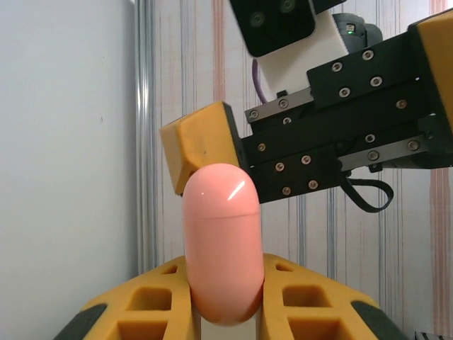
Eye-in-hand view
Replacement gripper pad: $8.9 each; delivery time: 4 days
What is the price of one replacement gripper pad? One replacement gripper pad costs $8.9.
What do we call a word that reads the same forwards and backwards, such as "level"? A word that reads the same in both directions is called a palindrome.
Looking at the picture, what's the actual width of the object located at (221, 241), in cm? 2.1cm.
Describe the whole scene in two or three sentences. A smooth pink capsule-shaped object is held between the yellow jaws of a gripper at the bottom of the view. Another black robotic mechanism with yellow parts reaches in from the upper right, close to the object. Behind them are a plain pale surface on the left and a vertically striped backdrop on the right.
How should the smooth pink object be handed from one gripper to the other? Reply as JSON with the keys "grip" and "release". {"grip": "close gently but firmly on the rounded sides so it does not slip", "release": "let go only once the other gripper holds it securely"}
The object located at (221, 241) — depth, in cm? 6.9cm.
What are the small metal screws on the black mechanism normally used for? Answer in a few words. Fastening parts together
